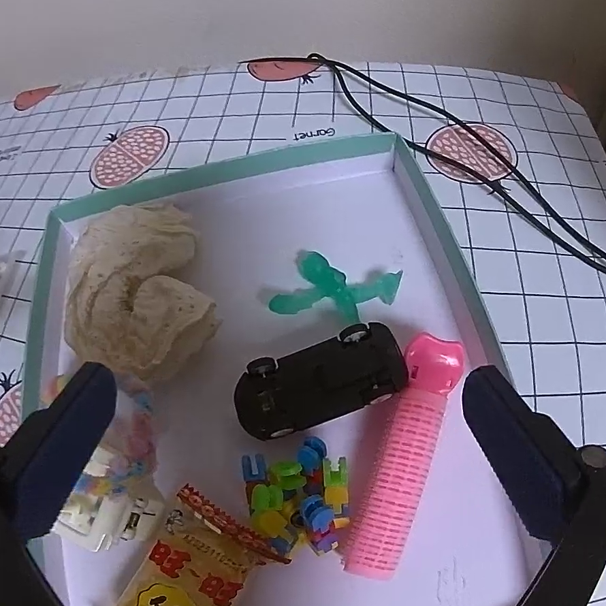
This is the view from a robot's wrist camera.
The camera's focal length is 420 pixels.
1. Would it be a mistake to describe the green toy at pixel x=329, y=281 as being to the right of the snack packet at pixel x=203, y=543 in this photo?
No.
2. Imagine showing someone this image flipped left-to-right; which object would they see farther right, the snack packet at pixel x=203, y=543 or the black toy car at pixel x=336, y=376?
The snack packet.
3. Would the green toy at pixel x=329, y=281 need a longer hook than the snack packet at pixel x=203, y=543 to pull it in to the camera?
Yes.
